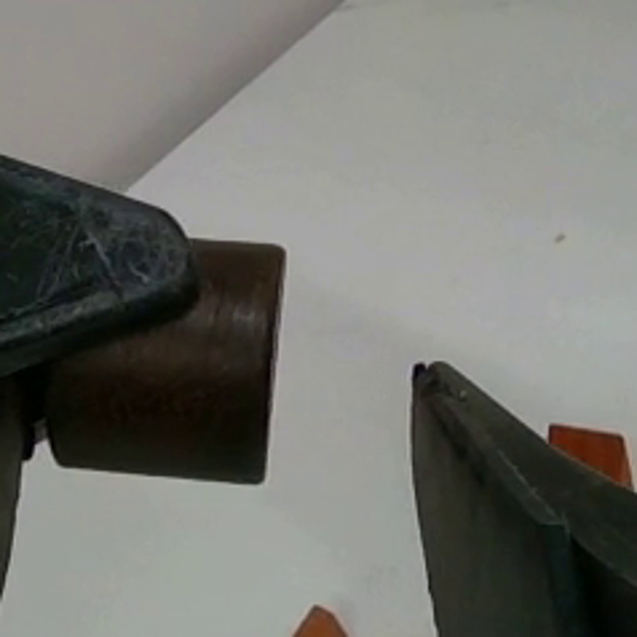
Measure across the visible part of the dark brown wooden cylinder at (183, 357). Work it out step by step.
True size ≈ 2.4 cm
Endpoints: (88, 349), (274, 366)
Apparent size = sqrt((274 - 88)^2 + (366 - 349)^2) = 187 px
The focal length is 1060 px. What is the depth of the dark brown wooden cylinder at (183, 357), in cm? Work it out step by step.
Distance = focal length * true size / apparent size = 1060 * 2.4 / 187 = 13.6 cm
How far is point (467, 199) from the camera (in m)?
0.58
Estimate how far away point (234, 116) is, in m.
0.71
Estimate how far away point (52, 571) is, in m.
0.50
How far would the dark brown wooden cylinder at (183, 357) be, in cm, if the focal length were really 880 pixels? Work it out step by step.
Distance = focal length * true size / apparent size = 880 * 2.4 / 187 = 11.3 cm
